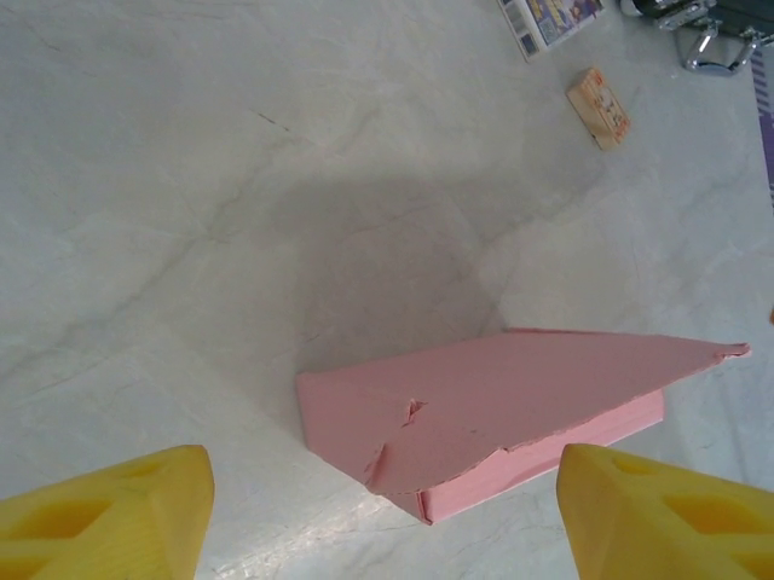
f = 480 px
Prompt: How far in the gripper's pointing direction does the box at (508, 405) lie beyond the fingertips, in millimetres?
Response: 55mm.

Prompt: In this camera frame, is the little wooden block at (599, 106) above or below where the gripper is pointing, i.e. should it move up or down?
Response: Up.

Prompt: Looking at the image, is the little wooden block at (599, 106) situated on the gripper's left or right?
Response: Right.

Prompt: In the approach direction, what's the distance between the fingertips and the little wooden block at (599, 106), in millimetres?
Response: 320mm.

Prompt: Give the lateral move that would center the gripper on the box at (508, 405). (Unit: millimetres)
Response: Right 41mm.

